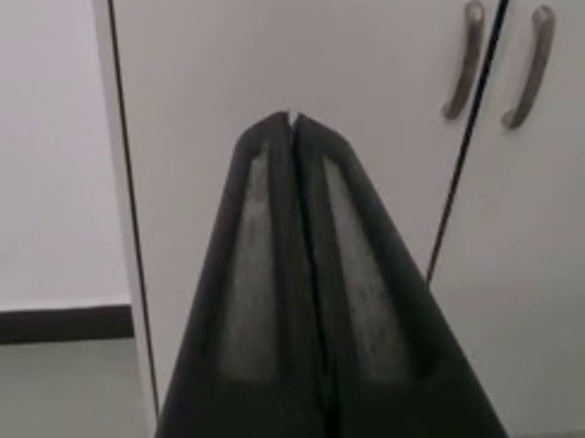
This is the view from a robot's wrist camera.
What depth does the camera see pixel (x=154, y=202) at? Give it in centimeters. 54.6
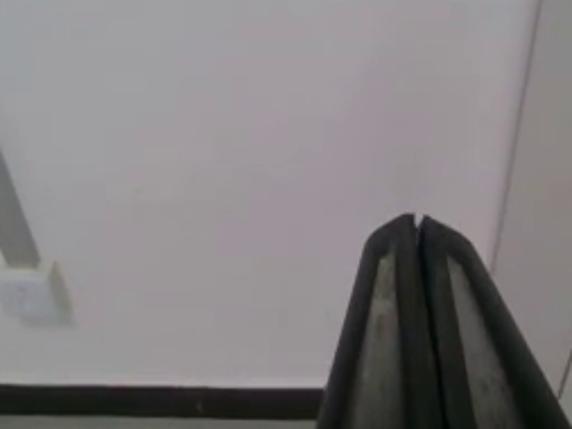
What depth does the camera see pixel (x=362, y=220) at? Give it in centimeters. 82.9
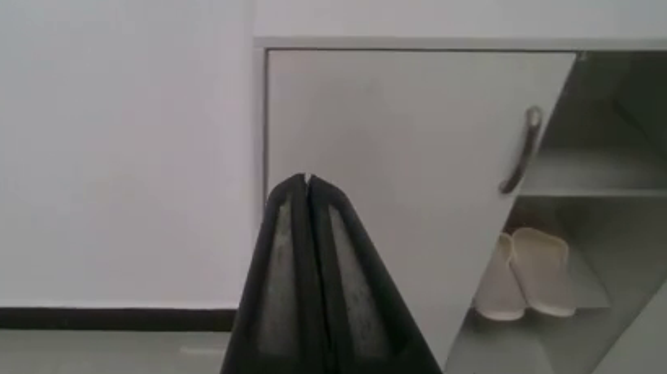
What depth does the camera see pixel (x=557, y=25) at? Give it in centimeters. 43.4
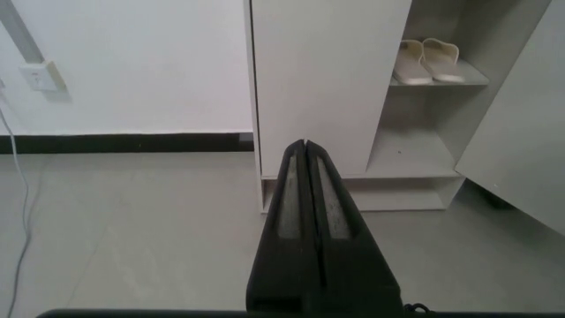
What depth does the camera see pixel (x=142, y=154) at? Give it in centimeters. 91.3
